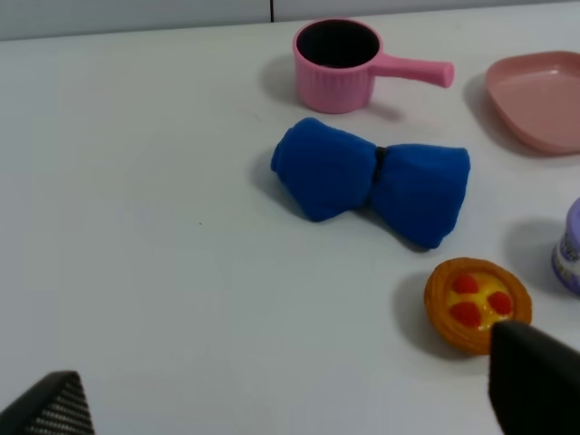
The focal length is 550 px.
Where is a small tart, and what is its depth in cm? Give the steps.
Position in the image: (477, 303)
Edge pixels: (436, 330), (510, 274)
Span in pixels = sqrt((510 - 436)^2 + (330 - 274)^2) = 93 px
Actual span ≈ 7.0 cm
Depth = focal length * actual span / span in pixels = 550 * 7.0 / 93 = 41.4 cm
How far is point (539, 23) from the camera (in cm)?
68.6
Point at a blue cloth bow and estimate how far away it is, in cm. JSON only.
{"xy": [371, 181], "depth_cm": 45.6}
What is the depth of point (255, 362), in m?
0.402
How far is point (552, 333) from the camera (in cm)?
41.2
